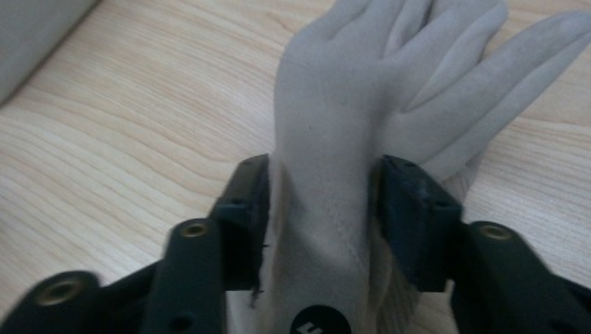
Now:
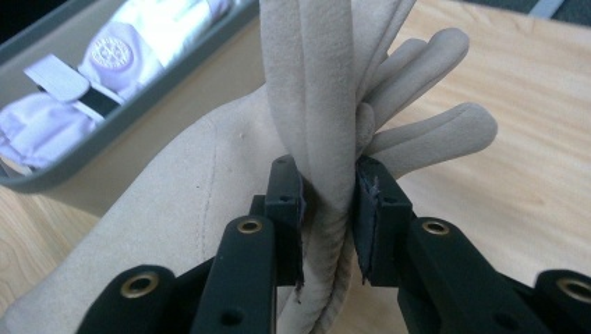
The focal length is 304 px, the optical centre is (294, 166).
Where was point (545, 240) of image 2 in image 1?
[516, 26]
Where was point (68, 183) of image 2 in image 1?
out of view
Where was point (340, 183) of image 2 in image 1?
moved
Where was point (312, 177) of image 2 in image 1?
moved
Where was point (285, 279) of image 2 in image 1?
on the gripper
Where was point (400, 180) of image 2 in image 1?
[343, 0]
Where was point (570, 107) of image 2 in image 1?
out of view
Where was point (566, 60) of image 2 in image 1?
out of view
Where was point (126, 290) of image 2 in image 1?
on the gripper
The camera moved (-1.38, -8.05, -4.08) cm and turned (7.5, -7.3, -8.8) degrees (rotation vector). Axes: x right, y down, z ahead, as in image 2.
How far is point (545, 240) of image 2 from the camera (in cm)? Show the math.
Same point in image 1: (516, 26)
Lens distortion: small
With the camera's turn undone = (516, 26) rotated by (-7.5, 7.3, 8.8) degrees = (587, 99)
Parallax in y = 99 - 240 = -141 px
Pixels from centre = 99 - 166 = -67 px
Depth = (focal length * move down - pixels from centre * move ahead) / parallax = (304 * (-8.05) - (-67) * (-4.08)) / (-141) = (-2447.2 - 273.36) / (-141) = -2720.56 / (-141) = 19.3 cm
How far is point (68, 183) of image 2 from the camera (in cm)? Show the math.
Same point in image 1: out of view, so can't triangulate
Depth by eye ~ 19.7 cm
